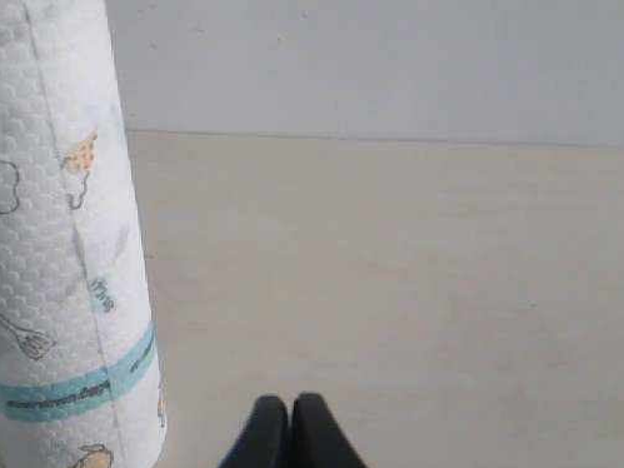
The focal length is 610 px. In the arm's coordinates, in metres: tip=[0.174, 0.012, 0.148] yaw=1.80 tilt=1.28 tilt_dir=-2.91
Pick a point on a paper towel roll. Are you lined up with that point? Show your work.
Paper towel roll: pixel (13, 150)
Where the gripper would land, going straight down: below the image
Error right in the image ≈ -0.090 m
Error up in the image ≈ 0.107 m
Image right, in the arm's axes = (cos(yaw), sin(yaw)) = (cos(1.80), sin(1.80)) = (-0.227, 0.974)
Image up, in the arm's axes = (-sin(yaw), cos(yaw)) = (-0.974, -0.227)
Move = error right * image right + error up * image up = -0.090 * (-0.227, 0.974) + 0.107 * (-0.974, -0.227) = (-0.084, -0.112) m
New position = tip + move = (0.174, 0.012) + (-0.084, -0.112) = (0.090, -0.100) m
Length of the move = sqrt((-0.084)^2 + (-0.112)^2) = 0.140 m
Lined up (within 0.02 m)? 0.140 >= 0.02, so no
